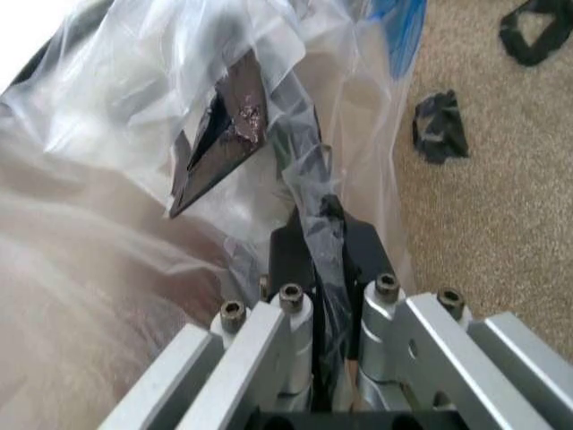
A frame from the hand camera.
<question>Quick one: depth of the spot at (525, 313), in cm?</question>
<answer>25 centimetres</answer>
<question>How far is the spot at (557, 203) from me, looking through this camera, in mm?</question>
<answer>259 millimetres</answer>
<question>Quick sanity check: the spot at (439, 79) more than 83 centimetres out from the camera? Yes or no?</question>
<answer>no</answer>
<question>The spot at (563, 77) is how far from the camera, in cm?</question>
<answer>28 centimetres</answer>
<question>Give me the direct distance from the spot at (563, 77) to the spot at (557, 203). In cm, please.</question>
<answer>10 centimetres</answer>
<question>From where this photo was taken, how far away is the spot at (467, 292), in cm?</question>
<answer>27 centimetres</answer>
